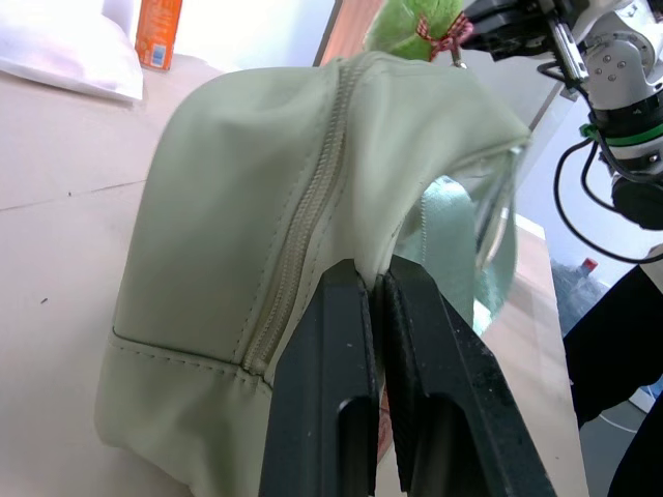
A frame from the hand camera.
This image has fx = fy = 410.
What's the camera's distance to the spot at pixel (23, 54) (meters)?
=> ~0.408 meters
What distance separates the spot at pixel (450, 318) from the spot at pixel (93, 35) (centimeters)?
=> ~56.9 centimeters
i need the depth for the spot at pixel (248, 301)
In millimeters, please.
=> ~115 millimeters
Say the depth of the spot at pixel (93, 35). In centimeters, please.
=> ~47.2 centimeters
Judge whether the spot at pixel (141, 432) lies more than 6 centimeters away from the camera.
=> Yep
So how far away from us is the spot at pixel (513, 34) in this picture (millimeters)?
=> ~260 millimeters
